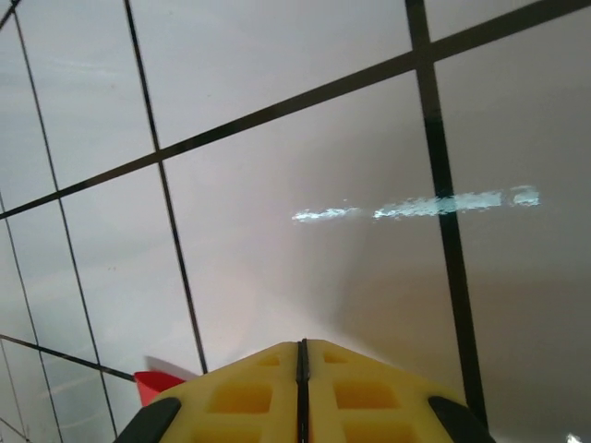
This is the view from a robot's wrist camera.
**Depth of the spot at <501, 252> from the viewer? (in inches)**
2.9 inches

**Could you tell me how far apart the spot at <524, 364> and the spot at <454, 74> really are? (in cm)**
6.2 centimetres

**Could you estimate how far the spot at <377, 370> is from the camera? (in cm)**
7.3 centimetres

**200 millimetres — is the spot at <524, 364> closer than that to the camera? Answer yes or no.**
Yes

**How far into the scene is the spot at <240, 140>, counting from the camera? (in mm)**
111 millimetres

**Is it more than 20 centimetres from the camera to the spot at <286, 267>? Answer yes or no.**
No

